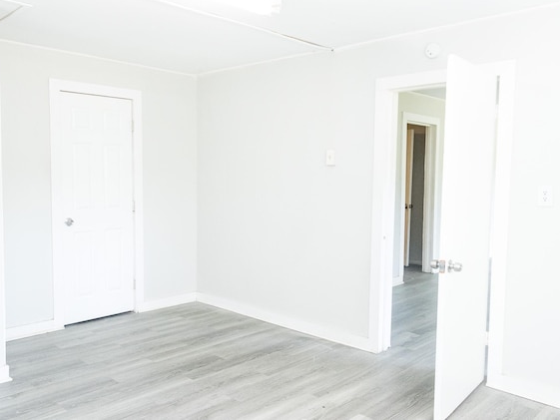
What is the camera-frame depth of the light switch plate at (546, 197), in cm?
294.7
